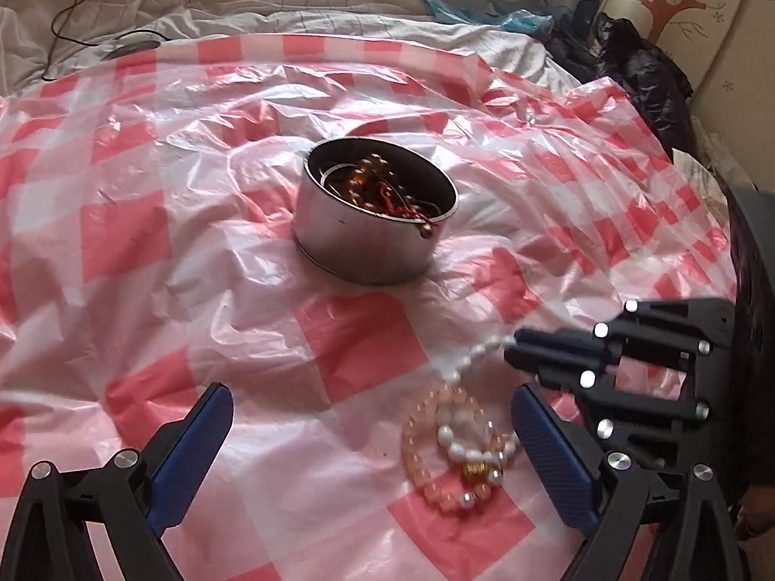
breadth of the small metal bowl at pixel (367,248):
0.084 m.
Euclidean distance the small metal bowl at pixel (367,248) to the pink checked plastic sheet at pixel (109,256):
0.144 m.
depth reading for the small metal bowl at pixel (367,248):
0.187 m.
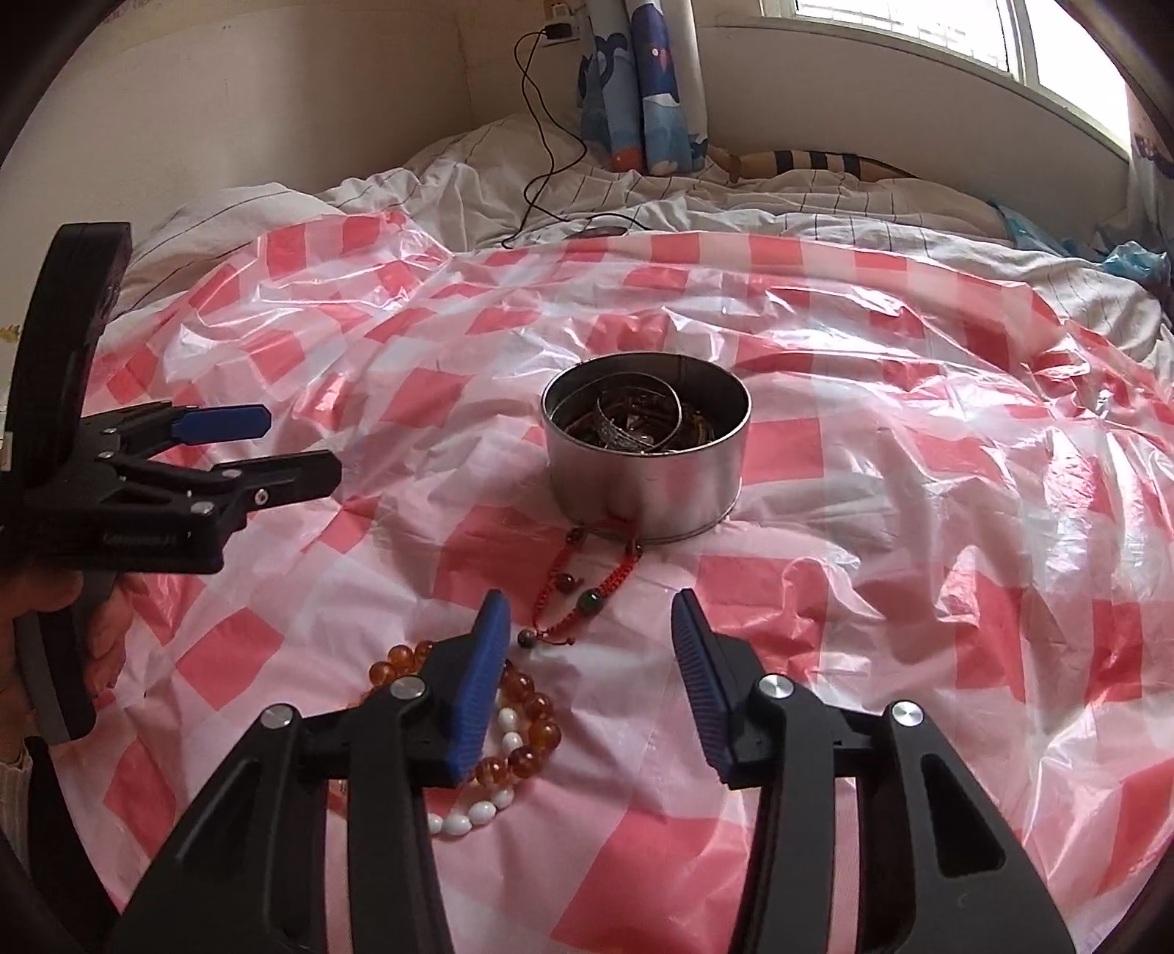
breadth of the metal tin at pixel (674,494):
0.087 m.
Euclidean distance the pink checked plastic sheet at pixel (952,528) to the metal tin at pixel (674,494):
0.131 m.
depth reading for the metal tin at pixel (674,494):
0.183 m.
